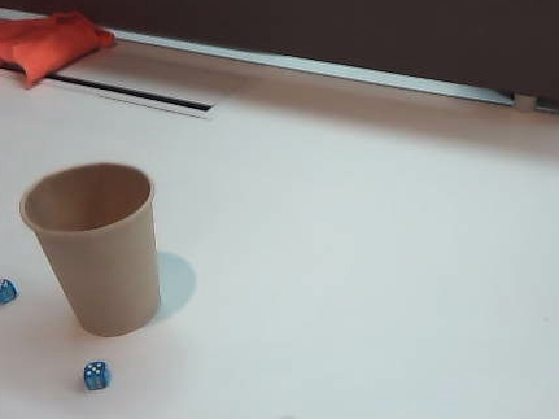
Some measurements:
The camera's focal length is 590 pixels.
Query: Find the distance between the tan paper cup near (87, 212) and the camera. Use metres. Just the number.
Result: 0.384
Query: Measure longest side of the tan paper cup near (87, 212). Use metres. Just the number.
Result: 0.107
